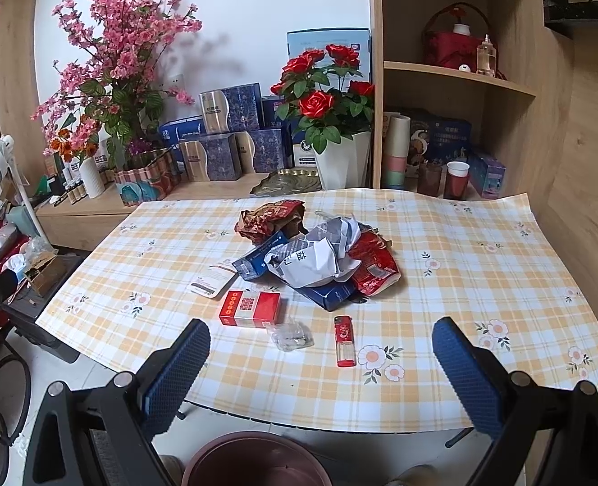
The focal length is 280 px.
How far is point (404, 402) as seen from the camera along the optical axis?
286 millimetres

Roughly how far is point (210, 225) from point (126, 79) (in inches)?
30.52

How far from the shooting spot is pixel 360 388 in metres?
0.314

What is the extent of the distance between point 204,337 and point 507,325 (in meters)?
0.453

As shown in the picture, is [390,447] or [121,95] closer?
[390,447]

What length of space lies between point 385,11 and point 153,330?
42.39 inches

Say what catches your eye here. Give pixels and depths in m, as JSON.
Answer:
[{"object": "lighter", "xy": [344, 341], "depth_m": 0.366}, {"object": "tabletop", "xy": [479, 280], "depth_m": 0.431}, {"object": "cigarette pack", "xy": [250, 309], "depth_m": 0.410}]

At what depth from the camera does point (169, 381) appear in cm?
7.6

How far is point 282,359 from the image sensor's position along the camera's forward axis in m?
0.361

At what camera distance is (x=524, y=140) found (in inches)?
20.74

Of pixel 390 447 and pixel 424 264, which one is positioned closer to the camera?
pixel 424 264

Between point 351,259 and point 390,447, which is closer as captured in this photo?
point 351,259

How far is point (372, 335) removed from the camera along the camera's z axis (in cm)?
37.7

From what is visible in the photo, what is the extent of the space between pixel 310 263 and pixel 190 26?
34.96 inches

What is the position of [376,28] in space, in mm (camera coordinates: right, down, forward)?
(159, -481, 464)

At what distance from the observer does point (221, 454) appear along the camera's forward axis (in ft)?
1.291

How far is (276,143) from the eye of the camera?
0.907 meters

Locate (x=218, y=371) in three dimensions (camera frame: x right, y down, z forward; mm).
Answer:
(-117, 180, 350)
